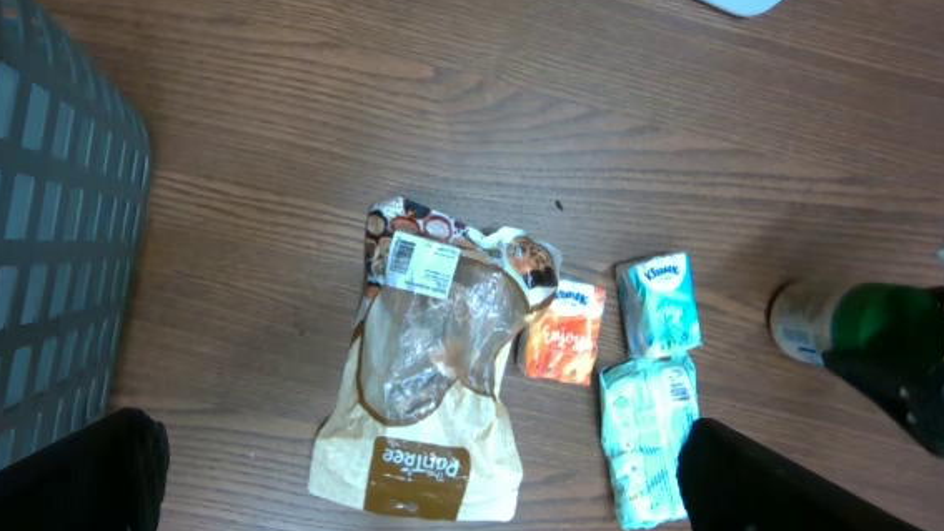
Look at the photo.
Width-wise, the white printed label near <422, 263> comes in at 4.8 cm.
